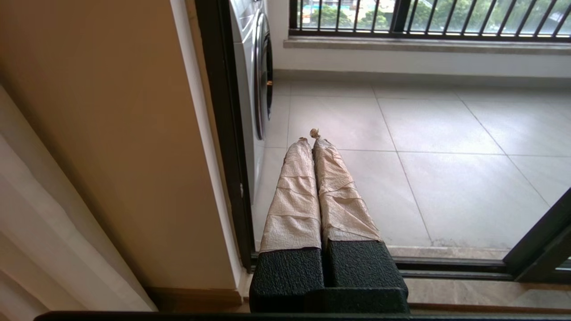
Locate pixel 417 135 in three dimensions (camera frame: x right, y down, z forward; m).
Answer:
(0.739, -0.167, 1.626)

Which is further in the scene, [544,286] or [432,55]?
[432,55]

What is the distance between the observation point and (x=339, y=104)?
1840 millimetres

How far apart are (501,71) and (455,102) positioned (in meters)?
0.483

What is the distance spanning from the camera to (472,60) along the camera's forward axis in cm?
190.3

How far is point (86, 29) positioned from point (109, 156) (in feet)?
0.705

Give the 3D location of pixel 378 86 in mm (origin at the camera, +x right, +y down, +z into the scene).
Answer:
(625, -533, 1956)

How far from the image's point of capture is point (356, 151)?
1.571m

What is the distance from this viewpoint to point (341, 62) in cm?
196.6

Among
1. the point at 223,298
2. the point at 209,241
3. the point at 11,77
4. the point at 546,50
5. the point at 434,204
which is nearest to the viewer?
the point at 11,77

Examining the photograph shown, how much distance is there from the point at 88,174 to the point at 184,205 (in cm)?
17.9

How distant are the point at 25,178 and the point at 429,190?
4.674ft

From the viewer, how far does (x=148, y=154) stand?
499mm

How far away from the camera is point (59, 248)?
0.477 m

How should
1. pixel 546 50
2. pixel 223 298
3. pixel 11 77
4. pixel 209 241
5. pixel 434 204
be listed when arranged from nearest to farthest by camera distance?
pixel 11 77 → pixel 209 241 → pixel 223 298 → pixel 434 204 → pixel 546 50

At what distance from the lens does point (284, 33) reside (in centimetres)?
186.5

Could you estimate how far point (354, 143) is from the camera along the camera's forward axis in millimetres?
1607

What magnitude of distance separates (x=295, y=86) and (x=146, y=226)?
5.067ft

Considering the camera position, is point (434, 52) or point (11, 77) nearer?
point (11, 77)

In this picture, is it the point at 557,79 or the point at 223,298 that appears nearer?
the point at 223,298

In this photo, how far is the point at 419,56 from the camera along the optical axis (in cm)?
191.2

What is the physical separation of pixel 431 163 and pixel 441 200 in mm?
232

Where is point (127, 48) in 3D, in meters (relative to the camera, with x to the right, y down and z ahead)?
(-0.211, -0.155, 0.380)
